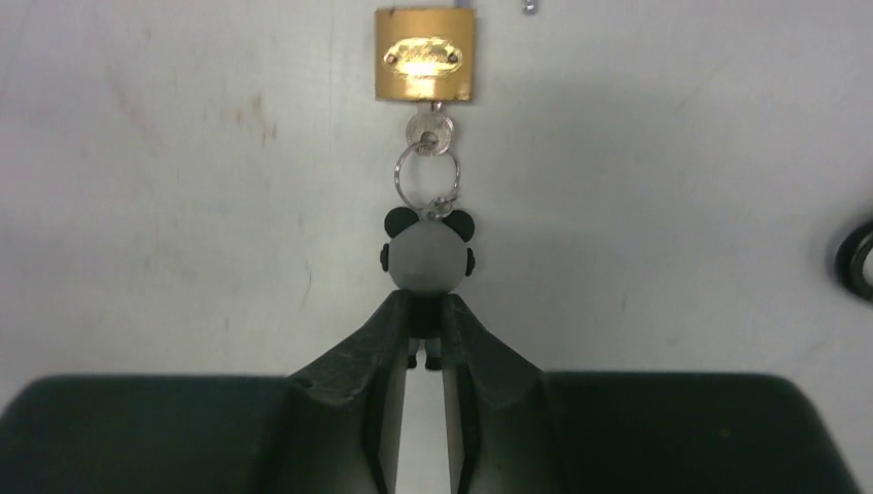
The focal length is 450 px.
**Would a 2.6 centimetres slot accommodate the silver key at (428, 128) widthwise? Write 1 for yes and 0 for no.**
1

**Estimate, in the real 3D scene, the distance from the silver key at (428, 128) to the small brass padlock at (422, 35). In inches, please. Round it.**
About 1 inch, straight-line.

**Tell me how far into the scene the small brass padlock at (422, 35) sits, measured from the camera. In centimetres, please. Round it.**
Close to 13 centimetres.

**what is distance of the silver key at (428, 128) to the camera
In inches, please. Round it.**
Maybe 6 inches.

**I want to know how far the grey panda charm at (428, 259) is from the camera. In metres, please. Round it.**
I'd estimate 0.14 metres.

